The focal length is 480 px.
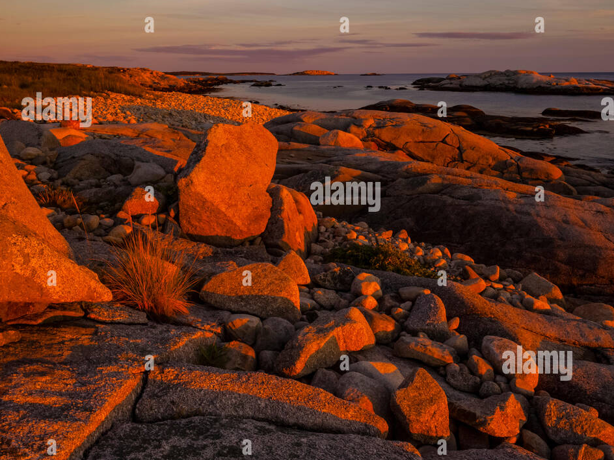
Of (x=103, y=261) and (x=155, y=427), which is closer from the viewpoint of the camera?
(x=155, y=427)

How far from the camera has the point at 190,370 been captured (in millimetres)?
4411

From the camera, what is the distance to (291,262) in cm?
708

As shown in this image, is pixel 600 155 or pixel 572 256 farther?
pixel 600 155

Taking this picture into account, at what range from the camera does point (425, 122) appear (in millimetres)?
23515

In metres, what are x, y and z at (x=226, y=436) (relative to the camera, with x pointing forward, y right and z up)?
(3.62, -0.59, -1.53)

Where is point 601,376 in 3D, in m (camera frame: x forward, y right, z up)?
(5.57, 3.61, -1.80)

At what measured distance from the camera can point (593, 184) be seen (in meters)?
20.2

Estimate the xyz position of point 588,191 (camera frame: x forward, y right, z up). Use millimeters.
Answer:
(19616, 12142, 1643)

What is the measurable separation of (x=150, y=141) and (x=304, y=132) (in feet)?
36.1

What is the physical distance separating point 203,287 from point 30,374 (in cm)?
234

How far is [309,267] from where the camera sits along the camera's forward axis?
8.02 meters

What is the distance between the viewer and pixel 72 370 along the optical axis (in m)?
4.09

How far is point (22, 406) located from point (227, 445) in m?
1.46

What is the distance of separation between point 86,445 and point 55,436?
0.22 metres

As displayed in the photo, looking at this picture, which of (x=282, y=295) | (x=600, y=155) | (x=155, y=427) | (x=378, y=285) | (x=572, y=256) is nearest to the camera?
(x=155, y=427)

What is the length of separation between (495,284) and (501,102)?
74123 millimetres

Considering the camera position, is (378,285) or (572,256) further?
(572,256)

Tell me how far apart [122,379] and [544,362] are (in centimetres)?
497

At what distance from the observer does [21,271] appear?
3.98 m

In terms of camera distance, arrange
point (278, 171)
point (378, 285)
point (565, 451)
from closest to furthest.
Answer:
point (565, 451)
point (378, 285)
point (278, 171)

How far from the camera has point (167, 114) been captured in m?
35.3

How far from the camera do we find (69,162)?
10370 mm
